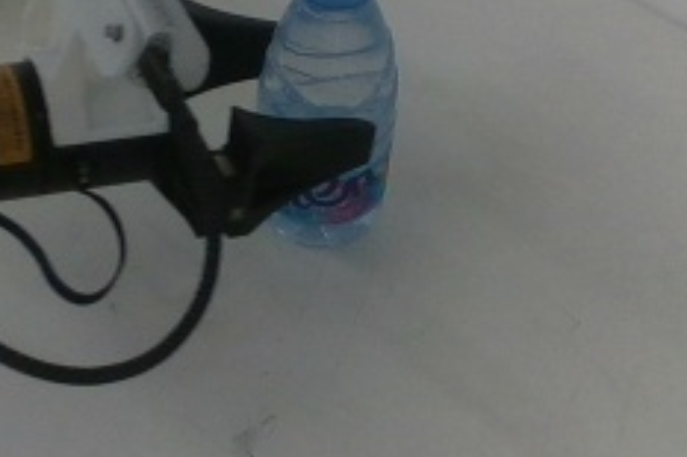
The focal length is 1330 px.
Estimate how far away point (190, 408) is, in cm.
60.7
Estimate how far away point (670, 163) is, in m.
0.712
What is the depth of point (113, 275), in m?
0.654
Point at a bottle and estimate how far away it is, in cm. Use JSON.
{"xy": [325, 78], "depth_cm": 57.5}
